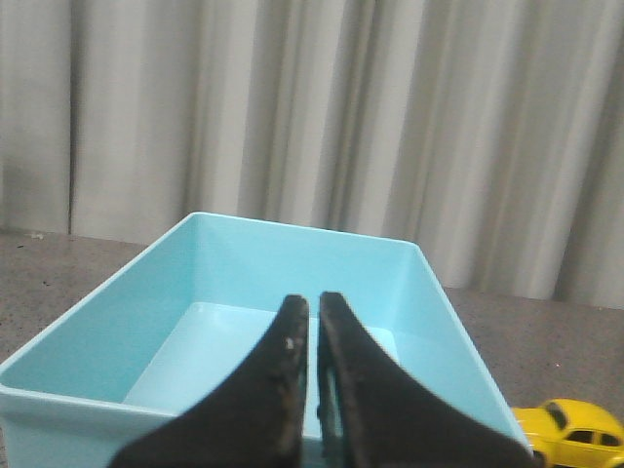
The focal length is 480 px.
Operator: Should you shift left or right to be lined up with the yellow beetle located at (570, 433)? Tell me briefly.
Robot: I'd say right.
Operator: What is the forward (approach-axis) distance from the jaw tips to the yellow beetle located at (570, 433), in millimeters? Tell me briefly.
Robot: 161 mm more.
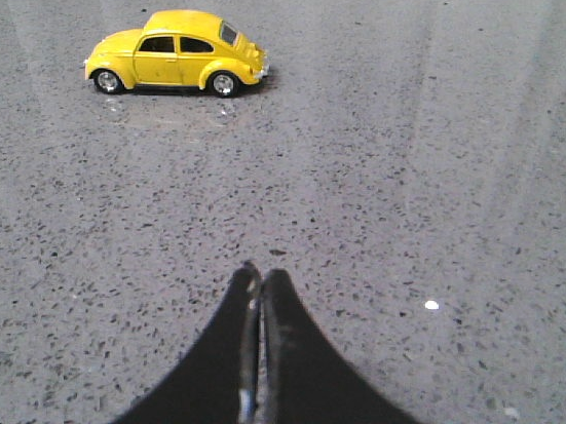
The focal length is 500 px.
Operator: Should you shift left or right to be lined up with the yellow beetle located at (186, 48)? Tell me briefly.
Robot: I'd say left.
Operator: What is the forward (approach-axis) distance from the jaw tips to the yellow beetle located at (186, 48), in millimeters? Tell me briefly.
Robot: 197 mm more.
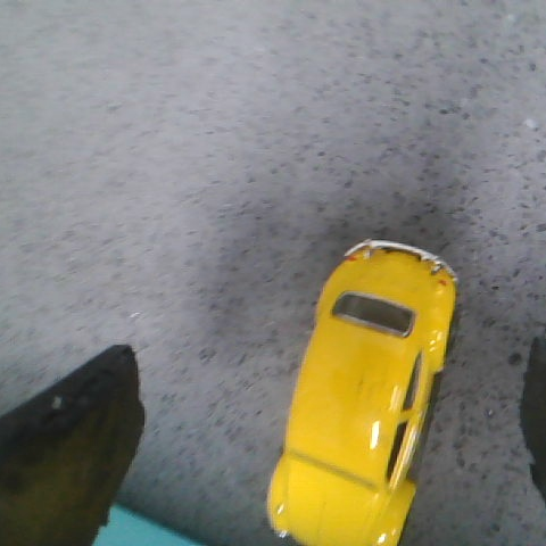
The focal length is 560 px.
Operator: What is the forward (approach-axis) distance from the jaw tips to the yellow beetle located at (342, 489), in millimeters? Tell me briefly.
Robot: 35 mm more.
